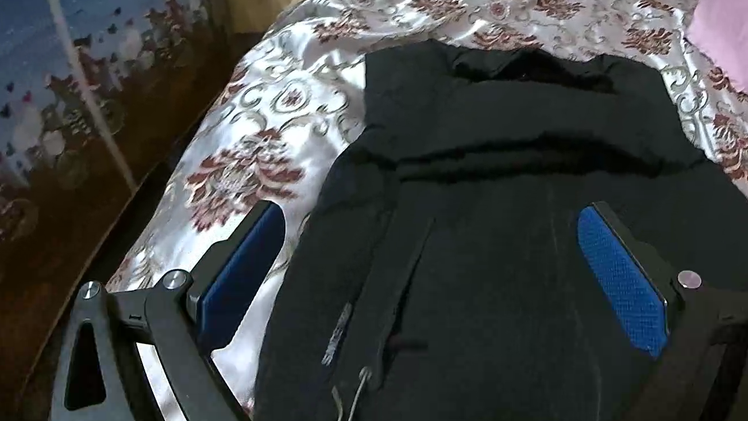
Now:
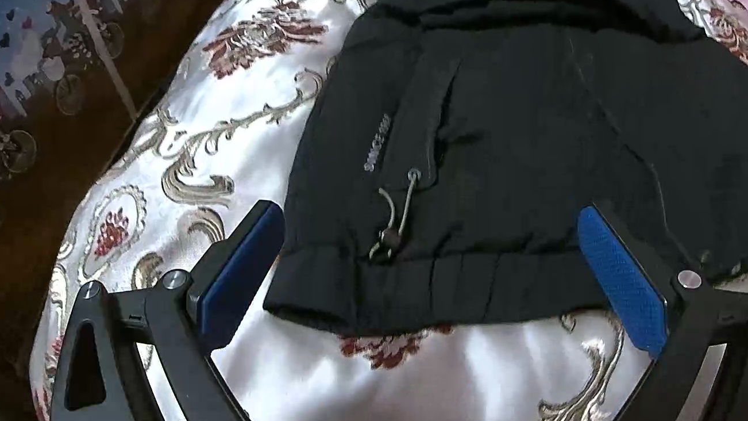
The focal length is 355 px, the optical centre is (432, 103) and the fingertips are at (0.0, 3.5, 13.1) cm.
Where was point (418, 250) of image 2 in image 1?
out of view
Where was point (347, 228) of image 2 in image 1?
out of view
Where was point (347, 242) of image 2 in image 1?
out of view
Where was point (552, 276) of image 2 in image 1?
out of view
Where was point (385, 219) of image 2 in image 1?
[334, 418]
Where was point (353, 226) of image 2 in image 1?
[308, 420]
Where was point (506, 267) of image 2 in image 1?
out of view
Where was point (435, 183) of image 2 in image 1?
[381, 387]
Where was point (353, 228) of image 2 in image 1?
out of view
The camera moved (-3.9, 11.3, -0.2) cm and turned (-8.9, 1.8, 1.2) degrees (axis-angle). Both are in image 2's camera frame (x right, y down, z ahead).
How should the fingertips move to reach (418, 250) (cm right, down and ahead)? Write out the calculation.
Match in image 1: out of view, so can't triangulate
Estimated depth ≈ 16.1 cm
Right of the camera ≈ -0.7 cm
Down from the camera ≈ 7.1 cm
Offset = (right, down, depth) − fingertips = (-0.7, 7.1, 16.1) − (0.0, 3.5, 13.1) = (-0.7, 3.6, 3.0) cm
Between the fingers? no
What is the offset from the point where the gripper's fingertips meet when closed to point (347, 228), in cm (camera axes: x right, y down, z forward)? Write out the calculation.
Match in image 1: out of view, so can't triangulate
Estimated depth ≈ 17.2 cm
Right of the camera ≈ -4.4 cm
Down from the camera ≈ 6.4 cm
Offset = (right, down, depth) − fingertips = (-4.4, 6.4, 17.2) − (0.0, 3.5, 13.1) = (-4.4, 2.9, 4.1) cm
Between the fingers? no
